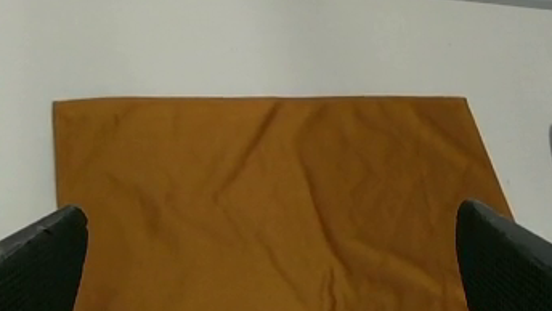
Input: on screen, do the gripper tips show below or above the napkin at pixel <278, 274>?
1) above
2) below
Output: 1
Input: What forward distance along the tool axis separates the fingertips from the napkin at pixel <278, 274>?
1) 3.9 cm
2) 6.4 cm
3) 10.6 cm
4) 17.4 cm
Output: 4
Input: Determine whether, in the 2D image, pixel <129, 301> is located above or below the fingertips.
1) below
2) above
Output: 1
